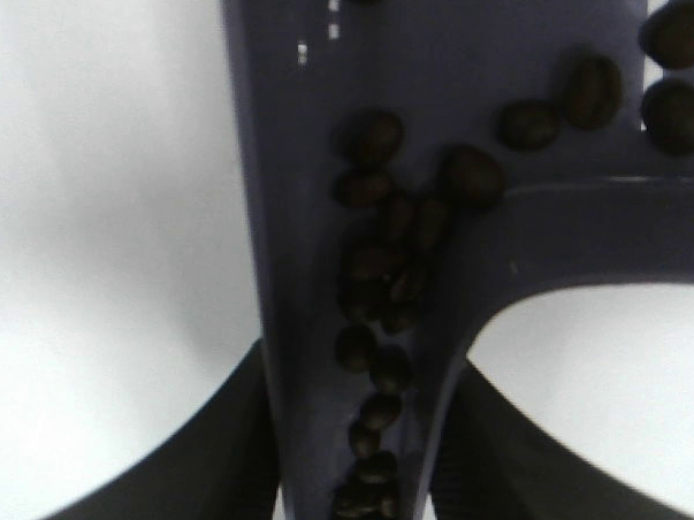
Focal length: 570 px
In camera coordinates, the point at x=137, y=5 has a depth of 0.08 metres.
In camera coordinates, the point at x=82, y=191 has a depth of 0.10 metres.
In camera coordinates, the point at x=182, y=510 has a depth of 0.06 metres.
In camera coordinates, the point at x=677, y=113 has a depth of 0.09 metres.
